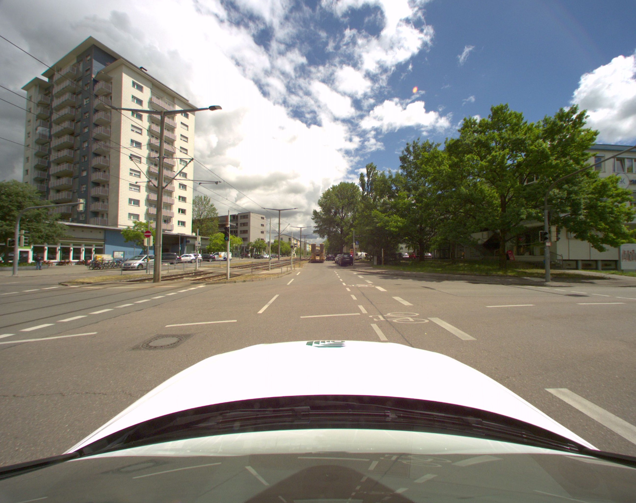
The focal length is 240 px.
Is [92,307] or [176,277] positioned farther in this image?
[176,277]

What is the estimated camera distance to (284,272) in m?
18.6

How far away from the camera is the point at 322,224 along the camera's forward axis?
6452 centimetres

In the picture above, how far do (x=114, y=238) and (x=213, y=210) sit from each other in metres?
36.9

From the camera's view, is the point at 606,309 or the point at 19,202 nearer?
the point at 606,309

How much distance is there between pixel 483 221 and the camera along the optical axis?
15054mm

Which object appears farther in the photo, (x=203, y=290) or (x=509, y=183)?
(x=509, y=183)

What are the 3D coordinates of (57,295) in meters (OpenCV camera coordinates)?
(-10.65, 1.78, 9.56)

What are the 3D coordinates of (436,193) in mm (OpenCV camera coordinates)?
(11241, -5469, 23452)

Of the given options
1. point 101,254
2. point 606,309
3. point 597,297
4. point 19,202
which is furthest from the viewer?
point 101,254

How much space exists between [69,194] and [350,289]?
209ft

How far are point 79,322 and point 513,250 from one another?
113 feet

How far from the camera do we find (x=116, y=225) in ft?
139

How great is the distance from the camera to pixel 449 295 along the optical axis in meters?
8.64

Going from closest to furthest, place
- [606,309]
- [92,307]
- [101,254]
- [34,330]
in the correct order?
[34,330], [606,309], [92,307], [101,254]

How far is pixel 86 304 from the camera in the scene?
767 centimetres

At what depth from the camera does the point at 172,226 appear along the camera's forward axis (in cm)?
5062

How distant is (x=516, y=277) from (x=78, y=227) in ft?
173

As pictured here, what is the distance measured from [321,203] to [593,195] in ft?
180

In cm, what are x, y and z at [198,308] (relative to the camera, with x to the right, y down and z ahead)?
(-363, 170, 698)

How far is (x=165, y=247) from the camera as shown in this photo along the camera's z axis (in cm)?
5135

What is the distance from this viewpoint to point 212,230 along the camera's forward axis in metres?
72.5

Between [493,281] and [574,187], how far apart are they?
6.49m
